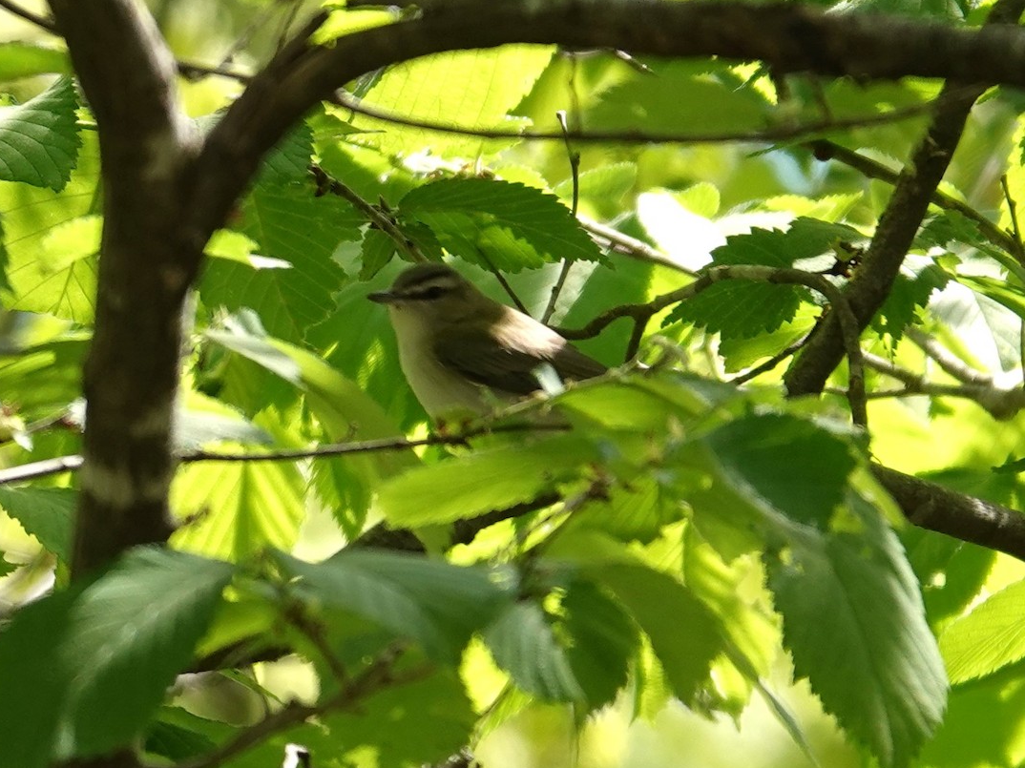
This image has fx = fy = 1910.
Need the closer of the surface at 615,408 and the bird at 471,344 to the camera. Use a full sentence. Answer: Of the surface at 615,408 and the bird at 471,344, nearest the camera position is the surface at 615,408.
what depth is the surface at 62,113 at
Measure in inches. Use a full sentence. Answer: In this image, the depth of the surface at 62,113 is roughly 17.6 inches.
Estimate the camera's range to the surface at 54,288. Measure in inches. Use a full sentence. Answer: The distance between the lens and the surface at 54,288 is 19.3 inches.
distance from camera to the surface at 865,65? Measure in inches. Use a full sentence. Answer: The camera sees the surface at 865,65 at a depth of 13.3 inches.
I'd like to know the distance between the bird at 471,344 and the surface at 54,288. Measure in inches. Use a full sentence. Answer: The distance from the bird at 471,344 to the surface at 54,288 is 9.2 inches.
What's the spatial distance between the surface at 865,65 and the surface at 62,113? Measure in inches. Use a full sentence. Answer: The distance of the surface at 865,65 from the surface at 62,113 is about 7.7 inches.
